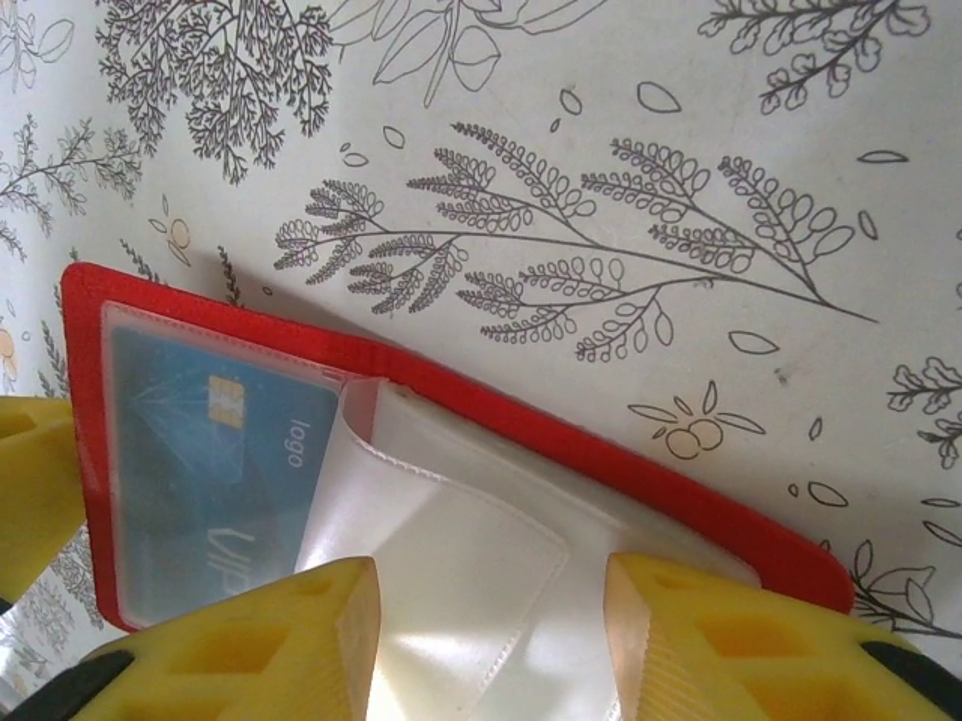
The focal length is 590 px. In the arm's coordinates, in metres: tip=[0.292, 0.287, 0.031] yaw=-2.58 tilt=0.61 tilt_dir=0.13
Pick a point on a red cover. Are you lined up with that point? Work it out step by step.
Red cover: pixel (550, 437)
Where the gripper would land if lowered vertically: (527, 551)
Offset right in the image ≈ 0.003 m
Offset up in the image ≈ 0.019 m
Image right, in the arm's axes = (cos(yaw), sin(yaw)) = (cos(-2.58), sin(-2.58)) = (-0.846, -0.533)
Image up, in the arm's axes = (-sin(yaw), cos(yaw)) = (0.533, -0.846)
Move = offset right × image right + offset up × image up = 0.003 × (-0.846, -0.533) + 0.019 × (0.533, -0.846) = (0.008, -0.018) m
Goal = tip + move = (0.292, 0.287) + (0.008, -0.018) = (0.300, 0.269) m
Distance to move = √(0.008² + (-0.018)²) = 0.01970 m
Lined up (within 0.02 m)? 0.01970 < 0.02, so yes
